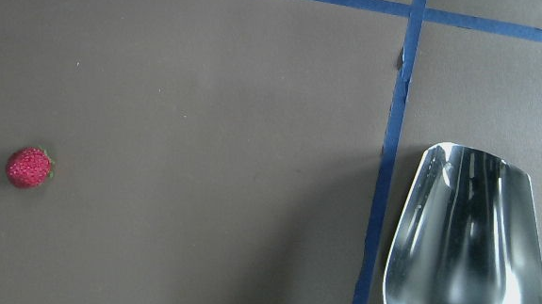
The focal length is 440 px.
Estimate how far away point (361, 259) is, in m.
0.313
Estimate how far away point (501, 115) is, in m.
0.314
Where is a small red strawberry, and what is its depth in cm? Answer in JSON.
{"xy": [29, 164], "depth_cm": 33.3}
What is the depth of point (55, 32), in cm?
36.7
